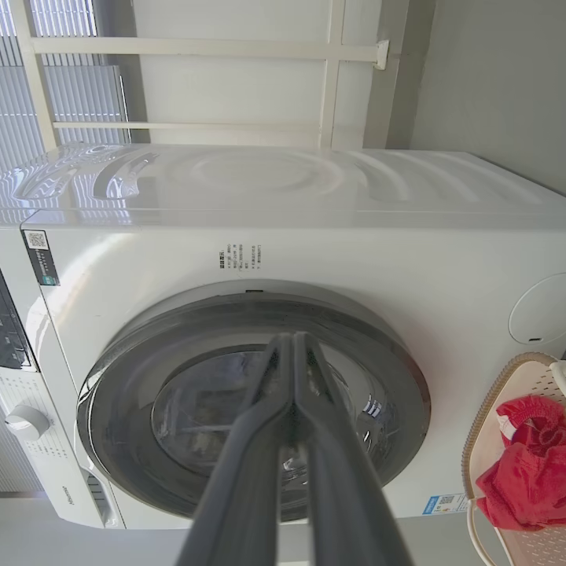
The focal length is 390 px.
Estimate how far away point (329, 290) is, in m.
0.419
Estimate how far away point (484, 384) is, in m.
0.527
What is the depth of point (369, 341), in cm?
41.4
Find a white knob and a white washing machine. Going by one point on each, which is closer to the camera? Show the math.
White knob: at (27, 423), depth ≈ 49.0 cm
White washing machine: at (129, 262), depth ≈ 39.0 cm
Compare the depths: 39.0 < 49.0
Closer to the camera: white washing machine
